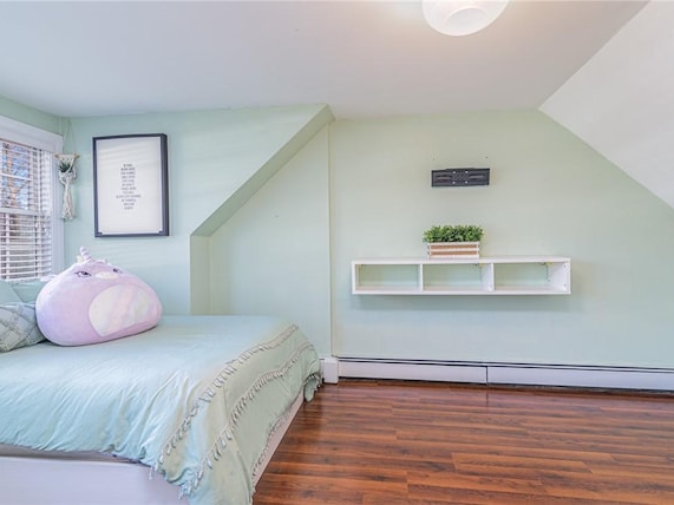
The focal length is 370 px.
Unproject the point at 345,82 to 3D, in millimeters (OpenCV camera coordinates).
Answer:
(51, -1080, 2375)

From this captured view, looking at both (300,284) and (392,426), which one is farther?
(300,284)

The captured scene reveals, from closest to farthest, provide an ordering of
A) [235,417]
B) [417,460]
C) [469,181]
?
[235,417] → [417,460] → [469,181]

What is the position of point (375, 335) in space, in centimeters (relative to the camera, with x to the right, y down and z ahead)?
(32, 68, 309)

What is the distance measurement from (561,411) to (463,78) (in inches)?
87.5

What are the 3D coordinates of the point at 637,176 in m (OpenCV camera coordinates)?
(2.16, -0.55, 2.76)

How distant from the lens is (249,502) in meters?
1.33

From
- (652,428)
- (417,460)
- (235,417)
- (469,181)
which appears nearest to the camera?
(235,417)

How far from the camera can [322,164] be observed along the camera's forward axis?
306 centimetres

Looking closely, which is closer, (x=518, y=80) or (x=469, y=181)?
(x=518, y=80)

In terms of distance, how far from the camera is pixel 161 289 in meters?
2.88

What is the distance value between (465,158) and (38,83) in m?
2.98

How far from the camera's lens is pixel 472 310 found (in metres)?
3.00

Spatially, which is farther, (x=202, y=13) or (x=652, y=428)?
(x=652, y=428)

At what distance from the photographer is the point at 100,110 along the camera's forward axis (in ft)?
9.12

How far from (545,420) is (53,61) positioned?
3550 millimetres

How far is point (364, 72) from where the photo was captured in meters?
2.25

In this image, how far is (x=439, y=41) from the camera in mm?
1930

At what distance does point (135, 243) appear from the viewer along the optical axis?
2893 mm

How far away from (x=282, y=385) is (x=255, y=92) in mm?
1881

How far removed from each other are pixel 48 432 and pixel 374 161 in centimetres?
262

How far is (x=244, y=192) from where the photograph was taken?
2963mm

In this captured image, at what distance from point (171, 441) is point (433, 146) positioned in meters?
2.67
